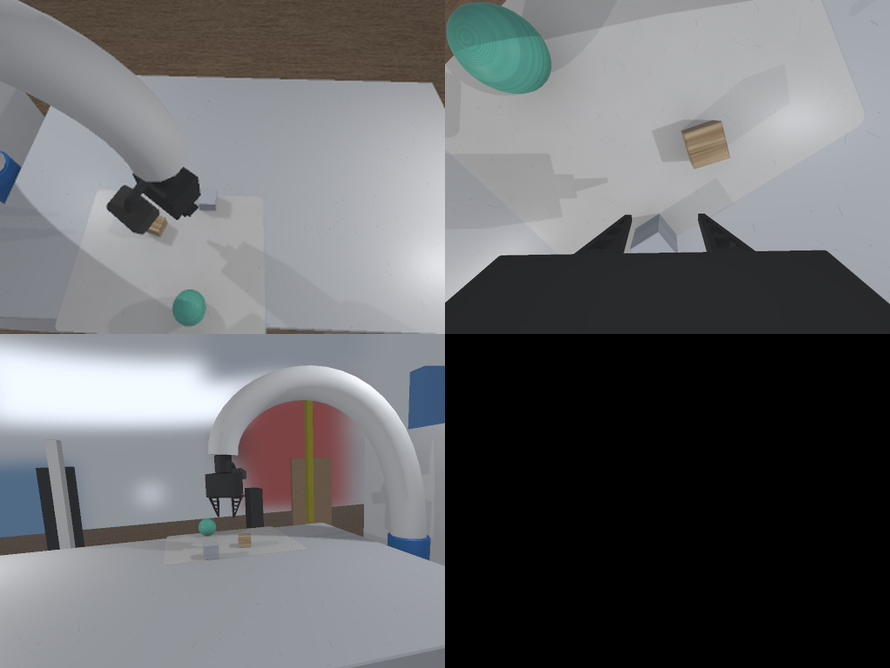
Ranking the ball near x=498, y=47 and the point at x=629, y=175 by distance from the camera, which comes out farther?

The point at x=629, y=175

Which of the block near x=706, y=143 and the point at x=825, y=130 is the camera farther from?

The point at x=825, y=130

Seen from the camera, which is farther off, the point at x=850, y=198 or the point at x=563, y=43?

The point at x=850, y=198

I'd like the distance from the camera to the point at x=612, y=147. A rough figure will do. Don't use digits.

Eighteen centimetres

